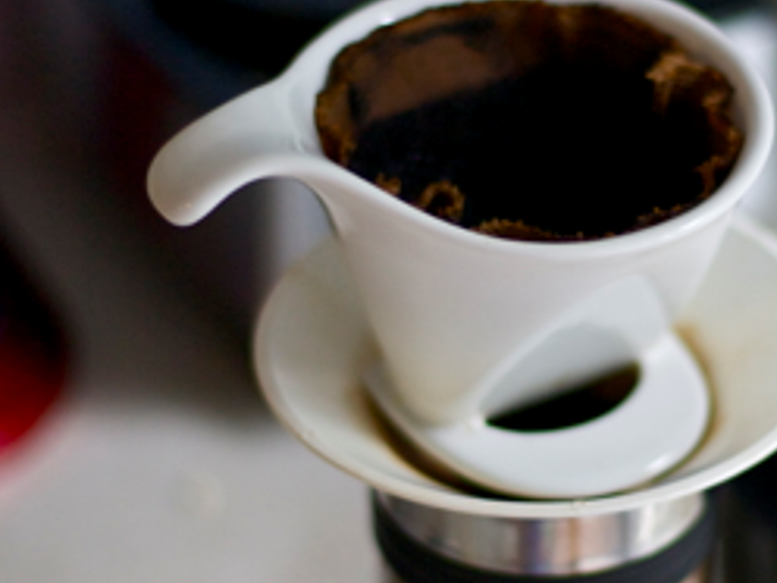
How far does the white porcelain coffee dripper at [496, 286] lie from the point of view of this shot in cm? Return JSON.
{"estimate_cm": 64.9}
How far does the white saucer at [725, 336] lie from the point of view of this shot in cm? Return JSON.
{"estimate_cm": 73.4}
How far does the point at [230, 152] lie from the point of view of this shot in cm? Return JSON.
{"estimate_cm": 64.2}
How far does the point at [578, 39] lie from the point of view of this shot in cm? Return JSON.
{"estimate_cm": 69.0}
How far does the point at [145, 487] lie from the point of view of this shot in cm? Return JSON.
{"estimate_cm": 96.5}
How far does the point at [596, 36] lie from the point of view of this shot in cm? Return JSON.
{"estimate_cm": 68.9}
